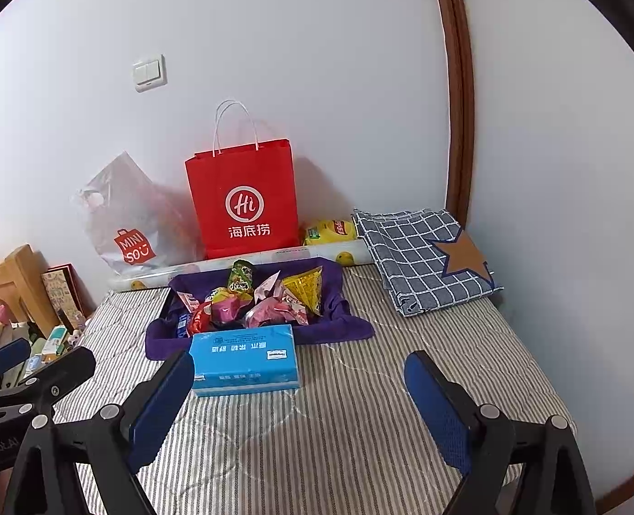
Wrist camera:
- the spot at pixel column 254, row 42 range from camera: 20in.
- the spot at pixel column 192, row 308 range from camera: 19in.
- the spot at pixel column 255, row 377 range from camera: 13in.
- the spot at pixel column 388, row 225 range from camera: 27in.
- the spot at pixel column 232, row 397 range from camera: 14in.
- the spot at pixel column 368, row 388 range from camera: 14in.
